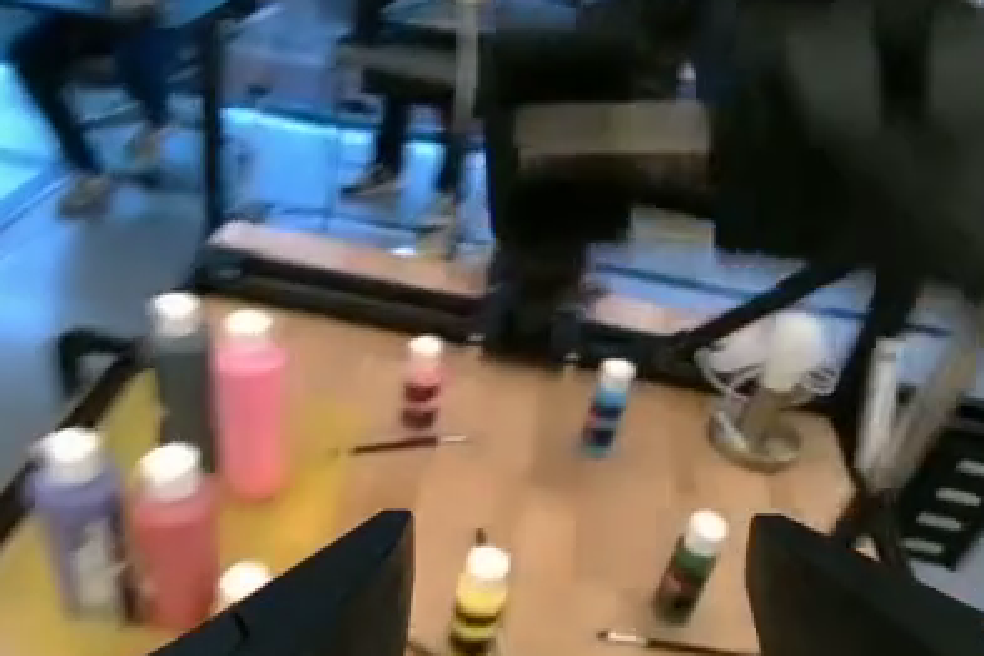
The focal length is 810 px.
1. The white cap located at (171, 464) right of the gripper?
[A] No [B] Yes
[A]
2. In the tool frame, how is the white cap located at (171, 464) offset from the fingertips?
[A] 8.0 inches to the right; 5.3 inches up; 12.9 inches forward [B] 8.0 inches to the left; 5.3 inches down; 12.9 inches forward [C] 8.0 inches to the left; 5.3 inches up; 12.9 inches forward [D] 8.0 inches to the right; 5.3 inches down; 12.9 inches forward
[B]
